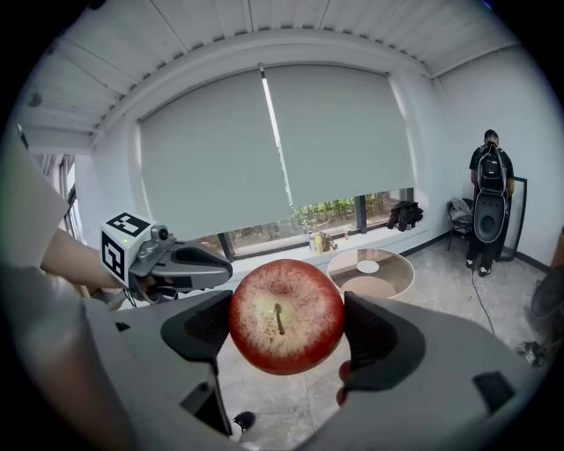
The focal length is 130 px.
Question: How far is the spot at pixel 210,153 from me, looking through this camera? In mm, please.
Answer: Roughly 1257 millimetres

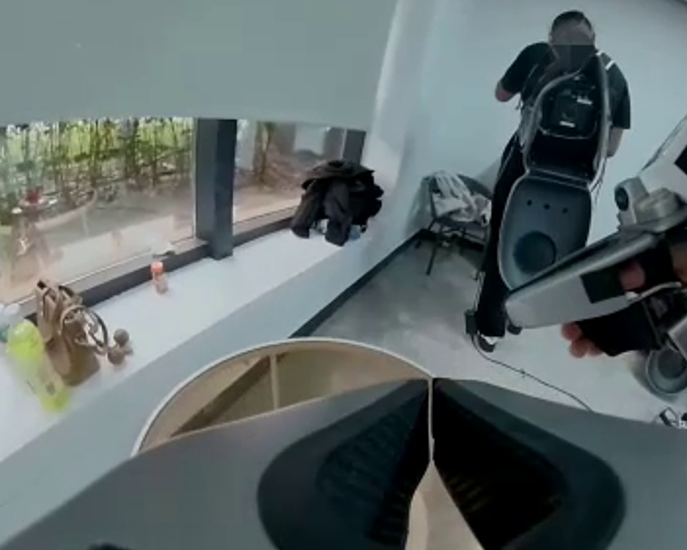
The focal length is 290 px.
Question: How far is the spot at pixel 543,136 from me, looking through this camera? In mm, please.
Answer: Roughly 856 millimetres

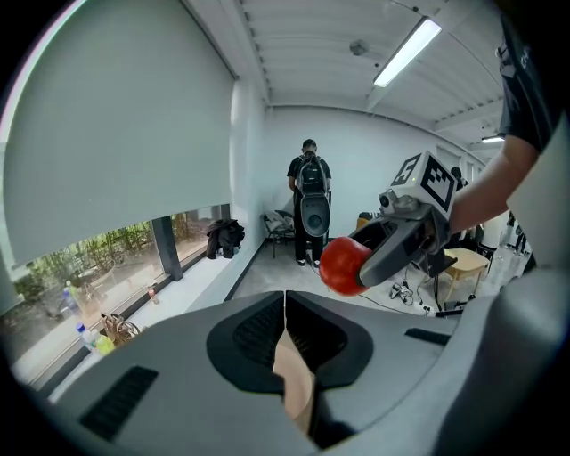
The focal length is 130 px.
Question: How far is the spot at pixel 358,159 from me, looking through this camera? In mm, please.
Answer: Roughly 2469 millimetres

